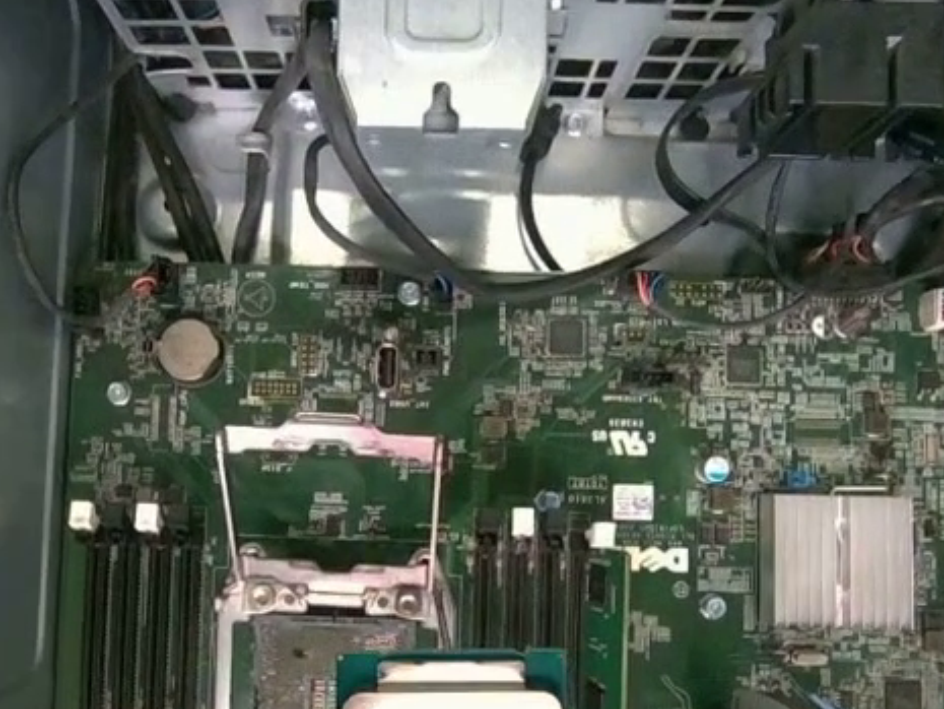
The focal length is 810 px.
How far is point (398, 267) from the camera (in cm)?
26.5
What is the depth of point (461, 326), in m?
0.264
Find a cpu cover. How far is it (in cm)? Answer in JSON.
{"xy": [333, 443], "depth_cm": 26.2}
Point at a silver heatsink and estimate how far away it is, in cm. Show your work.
Pixel: (833, 559)
Edge pixels: (762, 562), (914, 562)
Size in the image = 914 - 762 = 152 px
True size ≈ 4.6 cm
Depth = focal length * true size / size in the image = 810 * 4.6 / 152 = 24.5 cm
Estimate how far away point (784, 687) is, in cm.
25.5
